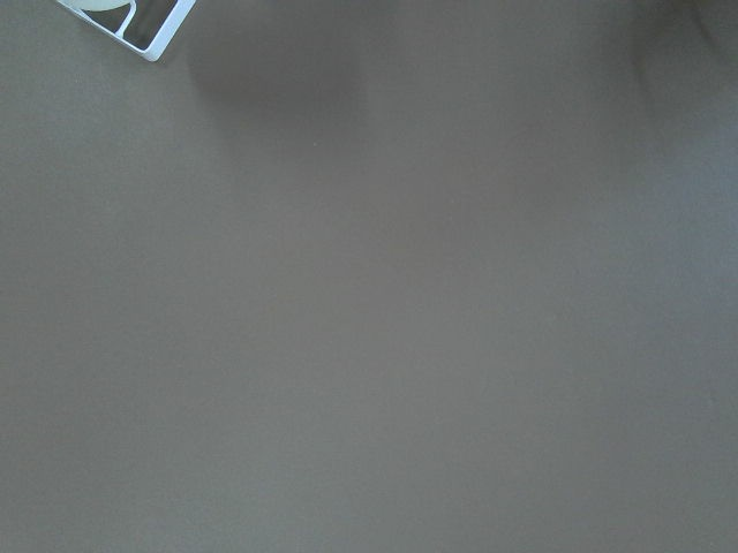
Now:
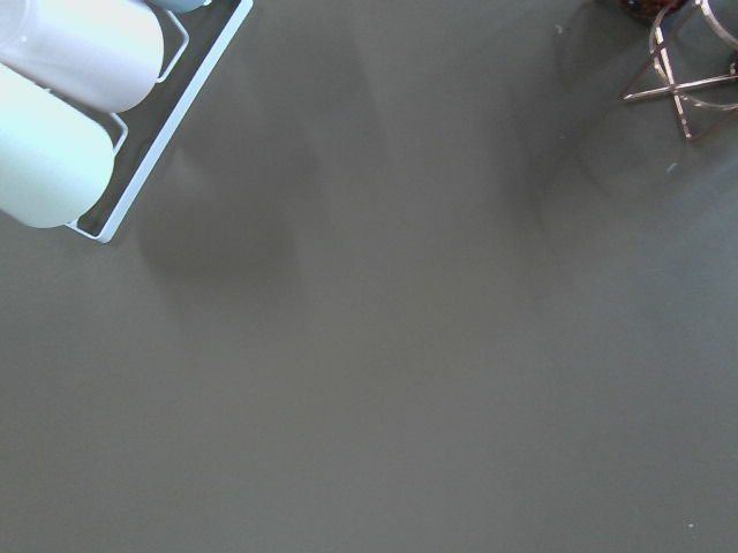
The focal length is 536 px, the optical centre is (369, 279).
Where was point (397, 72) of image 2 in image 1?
out of view
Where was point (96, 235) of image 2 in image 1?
[143, 49]
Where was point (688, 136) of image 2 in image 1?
out of view
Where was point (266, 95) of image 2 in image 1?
out of view
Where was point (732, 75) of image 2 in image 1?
out of view
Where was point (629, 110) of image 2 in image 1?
out of view
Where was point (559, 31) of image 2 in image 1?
out of view
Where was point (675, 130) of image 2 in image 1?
out of view
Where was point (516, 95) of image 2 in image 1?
out of view
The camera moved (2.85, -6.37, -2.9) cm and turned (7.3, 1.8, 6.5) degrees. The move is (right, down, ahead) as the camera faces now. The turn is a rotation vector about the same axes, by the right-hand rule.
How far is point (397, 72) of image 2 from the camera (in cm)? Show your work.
Same point in image 1: out of view, so can't triangulate
Depth by eye ≈ 46.0 cm
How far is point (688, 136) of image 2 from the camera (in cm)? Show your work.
Same point in image 1: out of view, so can't triangulate
Depth by eye ≈ 43.3 cm
